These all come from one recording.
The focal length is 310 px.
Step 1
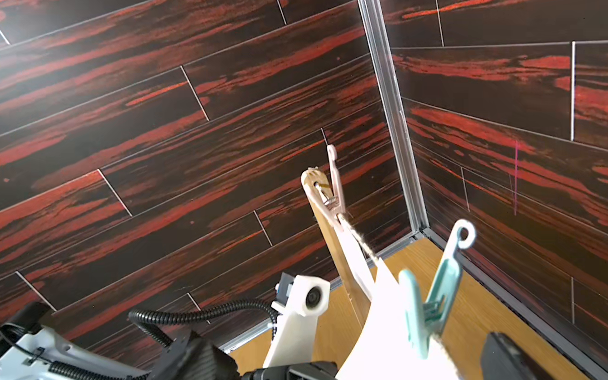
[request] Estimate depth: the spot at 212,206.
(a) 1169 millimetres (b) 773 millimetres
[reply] (b)
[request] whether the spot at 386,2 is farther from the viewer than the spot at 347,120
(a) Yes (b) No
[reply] (b)
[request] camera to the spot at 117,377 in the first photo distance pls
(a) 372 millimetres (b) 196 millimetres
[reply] (a)
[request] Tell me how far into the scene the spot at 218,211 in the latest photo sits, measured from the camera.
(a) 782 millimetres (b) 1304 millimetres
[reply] (a)
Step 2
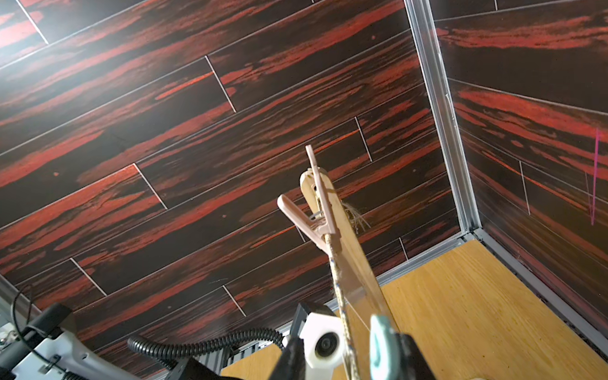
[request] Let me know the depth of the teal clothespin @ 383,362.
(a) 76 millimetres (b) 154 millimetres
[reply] (a)
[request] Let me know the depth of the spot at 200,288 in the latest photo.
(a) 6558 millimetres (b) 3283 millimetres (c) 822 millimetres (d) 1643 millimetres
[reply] (c)
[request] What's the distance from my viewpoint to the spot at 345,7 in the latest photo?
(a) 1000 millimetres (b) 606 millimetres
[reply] (b)
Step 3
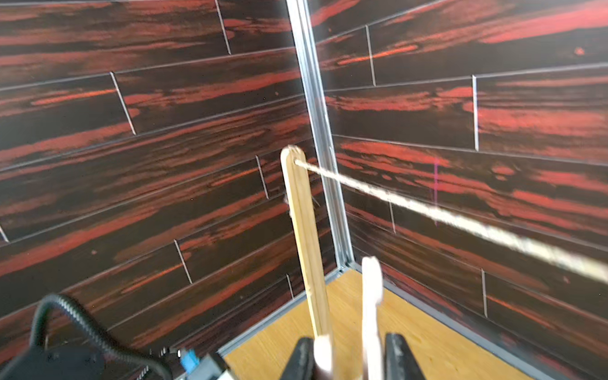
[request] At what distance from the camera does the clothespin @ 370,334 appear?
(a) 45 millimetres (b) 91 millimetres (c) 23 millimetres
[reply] (b)
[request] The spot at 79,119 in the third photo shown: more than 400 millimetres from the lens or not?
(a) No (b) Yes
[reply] (b)
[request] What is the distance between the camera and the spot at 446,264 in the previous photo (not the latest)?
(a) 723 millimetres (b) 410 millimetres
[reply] (a)
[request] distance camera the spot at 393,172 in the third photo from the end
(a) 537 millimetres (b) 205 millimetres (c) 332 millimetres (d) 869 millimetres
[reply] (d)
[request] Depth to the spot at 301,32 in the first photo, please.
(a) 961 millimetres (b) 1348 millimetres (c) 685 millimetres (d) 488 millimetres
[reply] (c)
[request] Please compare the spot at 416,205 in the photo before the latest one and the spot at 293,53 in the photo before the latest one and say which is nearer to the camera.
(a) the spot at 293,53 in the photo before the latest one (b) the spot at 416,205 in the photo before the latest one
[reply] (a)
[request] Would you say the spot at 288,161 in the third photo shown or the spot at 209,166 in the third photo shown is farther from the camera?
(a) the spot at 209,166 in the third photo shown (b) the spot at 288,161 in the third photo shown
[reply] (a)
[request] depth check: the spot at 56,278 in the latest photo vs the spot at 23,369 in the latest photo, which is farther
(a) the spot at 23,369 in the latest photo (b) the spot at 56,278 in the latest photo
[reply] (b)
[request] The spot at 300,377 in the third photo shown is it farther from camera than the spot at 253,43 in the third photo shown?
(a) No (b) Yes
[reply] (a)
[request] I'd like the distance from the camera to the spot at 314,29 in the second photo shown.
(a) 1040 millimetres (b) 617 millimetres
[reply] (b)
